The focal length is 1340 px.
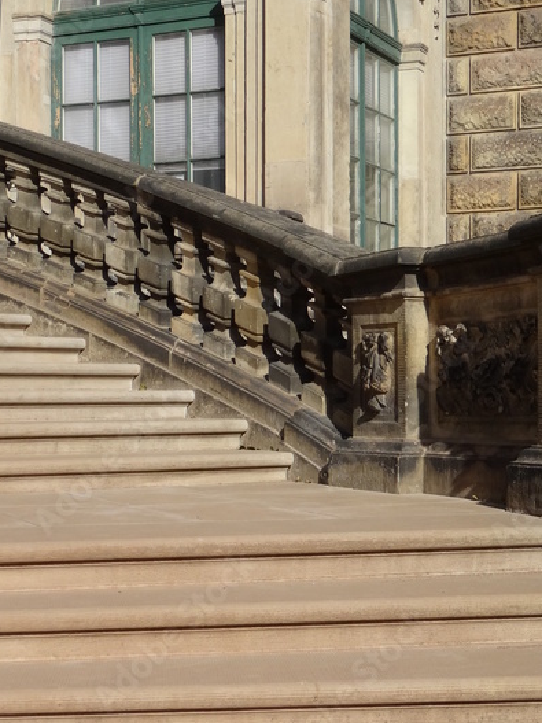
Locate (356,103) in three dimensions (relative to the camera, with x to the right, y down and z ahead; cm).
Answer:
(77, -232, 1226)

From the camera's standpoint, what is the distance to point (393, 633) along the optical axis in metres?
4.18

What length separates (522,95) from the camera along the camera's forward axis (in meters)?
12.9

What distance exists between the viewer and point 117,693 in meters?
3.93

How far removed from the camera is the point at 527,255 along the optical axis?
5.20 meters

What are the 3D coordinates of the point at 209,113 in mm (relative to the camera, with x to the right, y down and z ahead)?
(-556, -2237, 12286)

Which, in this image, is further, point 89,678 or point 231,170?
point 231,170

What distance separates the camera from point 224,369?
23.0 ft

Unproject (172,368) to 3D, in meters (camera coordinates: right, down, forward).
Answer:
(-0.53, 0.04, 7.23)

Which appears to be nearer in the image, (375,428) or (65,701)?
(65,701)

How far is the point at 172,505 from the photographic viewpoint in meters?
5.48

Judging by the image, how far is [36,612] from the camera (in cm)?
434

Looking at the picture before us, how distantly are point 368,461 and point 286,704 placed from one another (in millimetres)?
2375

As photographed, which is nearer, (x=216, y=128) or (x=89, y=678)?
(x=89, y=678)

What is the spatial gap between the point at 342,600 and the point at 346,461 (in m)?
2.05

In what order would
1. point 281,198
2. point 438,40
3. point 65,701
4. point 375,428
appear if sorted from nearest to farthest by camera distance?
point 65,701 < point 375,428 < point 281,198 < point 438,40

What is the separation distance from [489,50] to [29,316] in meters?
6.93

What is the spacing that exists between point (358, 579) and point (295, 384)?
7.68 feet

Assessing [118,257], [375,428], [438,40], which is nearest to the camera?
[375,428]

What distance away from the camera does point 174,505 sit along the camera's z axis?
5.48 meters

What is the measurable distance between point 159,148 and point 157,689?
29.9 feet

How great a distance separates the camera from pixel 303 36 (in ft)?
37.1

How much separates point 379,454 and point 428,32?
25.9ft
